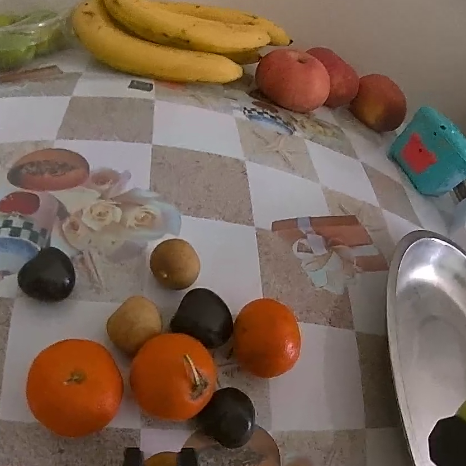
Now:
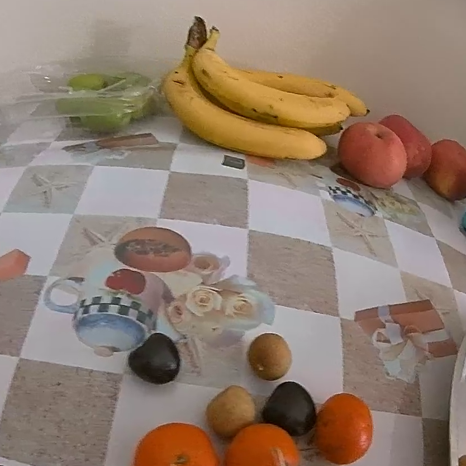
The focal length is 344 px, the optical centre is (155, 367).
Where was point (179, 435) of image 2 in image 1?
[73, 351]
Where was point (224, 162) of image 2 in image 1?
[130, 85]
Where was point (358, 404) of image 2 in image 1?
[280, 308]
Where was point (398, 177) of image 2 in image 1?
[320, 102]
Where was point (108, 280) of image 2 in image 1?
[0, 204]
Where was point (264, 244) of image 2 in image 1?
[170, 158]
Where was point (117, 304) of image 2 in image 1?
[8, 227]
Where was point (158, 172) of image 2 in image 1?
[59, 98]
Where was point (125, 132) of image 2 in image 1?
[30, 66]
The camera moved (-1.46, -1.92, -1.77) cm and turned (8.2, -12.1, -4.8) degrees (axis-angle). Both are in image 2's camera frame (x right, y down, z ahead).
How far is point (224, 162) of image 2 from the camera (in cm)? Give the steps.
Match in image 1: (130, 85)
Lens distortion: too large to triangulate
Depth by eye ~ 26.3 cm
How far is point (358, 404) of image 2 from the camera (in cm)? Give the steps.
Match in image 1: (280, 308)
Lens distortion: too large to triangulate
Depth by eye ~ 15.4 cm
